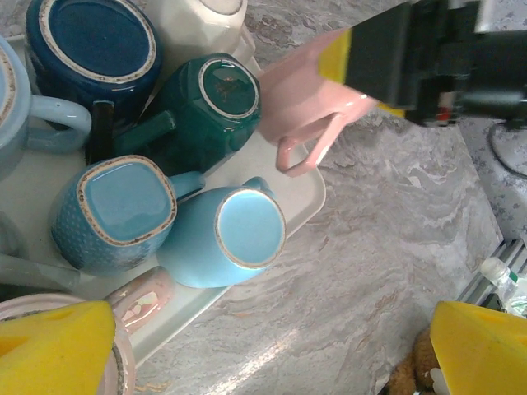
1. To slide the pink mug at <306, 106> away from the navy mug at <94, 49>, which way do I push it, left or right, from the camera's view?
right
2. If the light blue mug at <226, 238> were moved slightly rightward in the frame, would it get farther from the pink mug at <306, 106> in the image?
no
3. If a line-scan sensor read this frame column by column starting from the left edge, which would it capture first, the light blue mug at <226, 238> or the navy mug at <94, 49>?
the navy mug
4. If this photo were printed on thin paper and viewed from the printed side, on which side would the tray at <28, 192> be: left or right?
left
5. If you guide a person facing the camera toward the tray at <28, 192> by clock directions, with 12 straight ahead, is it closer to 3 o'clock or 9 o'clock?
3 o'clock
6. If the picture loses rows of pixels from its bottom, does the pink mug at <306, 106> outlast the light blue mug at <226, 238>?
yes
